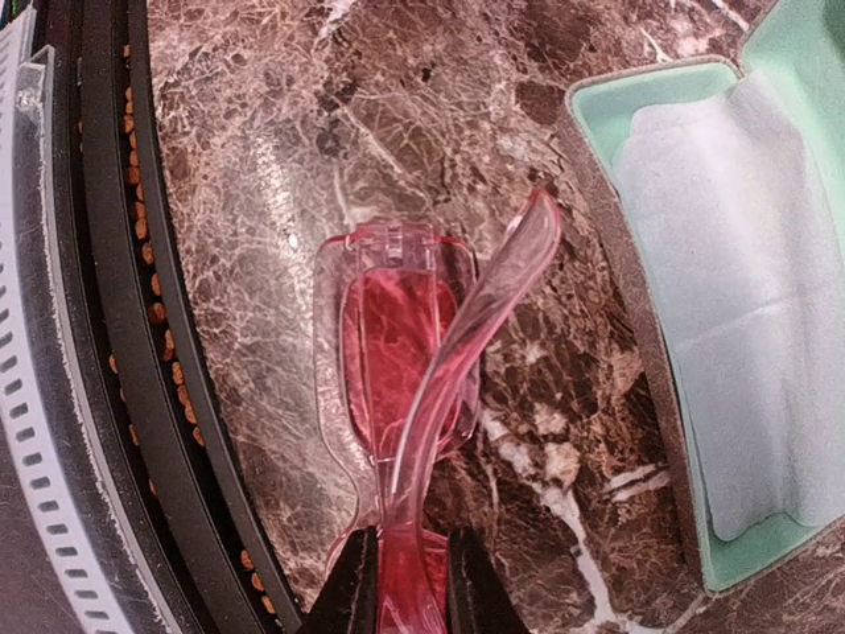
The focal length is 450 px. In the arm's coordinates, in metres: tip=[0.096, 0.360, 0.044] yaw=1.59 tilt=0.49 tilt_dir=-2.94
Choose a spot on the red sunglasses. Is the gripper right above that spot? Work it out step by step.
Red sunglasses: at (400, 346)
Going straight down, the gripper lands at: (423, 495)
Error right in the picture ≈ -0.006 m
Error up in the picture ≈ 0.045 m
Picture right, in the arm's axes = (cos(yaw), sin(yaw)) = (cos(1.59), sin(1.59)) = (-0.019, 1.000)
Picture up, in the arm's axes = (-sin(yaw), cos(yaw)) = (-1.000, -0.019)
Move = error right × picture right + error up × picture up = -0.006 × (-0.019, 1.000) + 0.045 × (-1.000, -0.019) = (-0.045, -0.007) m
Goal = tip + move = (0.096, 0.360) + (-0.045, -0.007) = (0.051, 0.353) m
Distance to move = √((-0.045)² + (-0.007)²) = 0.046 m
Lined up (within 0.02 m)? 0.046 ≥ 0.02, so no
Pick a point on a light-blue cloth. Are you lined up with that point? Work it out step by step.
Light-blue cloth: at (746, 251)
Going straight down, the gripper lands at: (423, 495)
Error right in the picture ≈ 0.101 m
Error up in the picture ≈ 0.072 m
Picture right, in the arm's axes = (cos(yaw), sin(yaw)) = (cos(1.59), sin(1.59)) = (-0.019, 1.000)
Picture up, in the arm's axes = (-sin(yaw), cos(yaw)) = (-1.000, -0.019)
Move = error right × picture right + error up × picture up = 0.101 × (-0.019, 1.000) + 0.072 × (-1.000, -0.019) = (-0.074, 0.100) m
Goal = tip + move = (0.096, 0.360) + (-0.074, 0.100) = (0.022, 0.460) m
Distance to move = √((-0.074)² + 0.100²) = 0.124 m
Lined up (within 0.02 m)? 0.124 ≥ 0.02, so no
